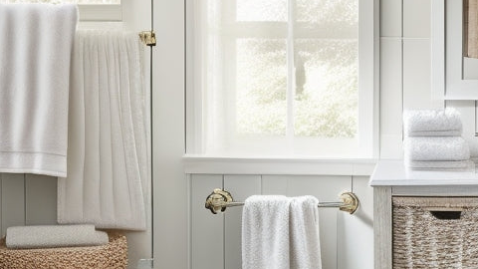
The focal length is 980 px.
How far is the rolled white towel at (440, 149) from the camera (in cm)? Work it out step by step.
Endpoints: (403, 149), (469, 149)
Real span ≈ 17.6 cm
Span in the image = 469 - 403 = 66 px
Depth = focal length * real span / span in the image = 980 * 17.6 / 66 = 261.3 cm
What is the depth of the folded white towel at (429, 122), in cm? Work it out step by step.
Endpoints: (403, 123), (462, 122)
Real span ≈ 16.1 cm
Span in the image = sqrt((462 - 403)^2 + (123 - 122)^2) = 59 px
Depth = focal length * real span / span in the image = 980 * 16.1 / 59 = 267.4 cm
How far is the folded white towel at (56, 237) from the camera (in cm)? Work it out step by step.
Endpoints: (5, 238), (108, 235)
Real span ≈ 30.1 cm
Span in the image = sqrt((108 - 5)^2 + (238 - 235)^2) = 103 px
Depth = focal length * real span / span in the image = 980 * 30.1 / 103 = 286.4 cm
